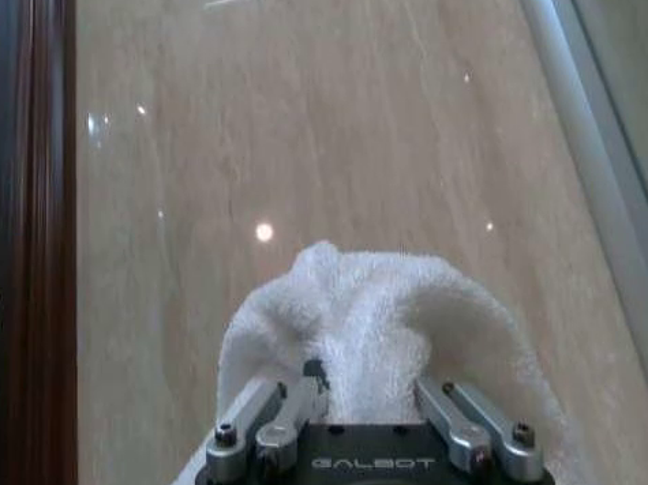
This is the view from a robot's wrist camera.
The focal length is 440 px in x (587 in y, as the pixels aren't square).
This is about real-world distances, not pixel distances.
<question>Find the distance between point (124, 183) and point (336, 198).</question>
<answer>0.226 meters</answer>
<question>Camera distance of point (555, 158)?</question>
<answer>0.473 meters</answer>
<question>Tell me if point (336, 198) is beyond 1 meter from the camera. Return a boolean.</question>
<answer>false</answer>
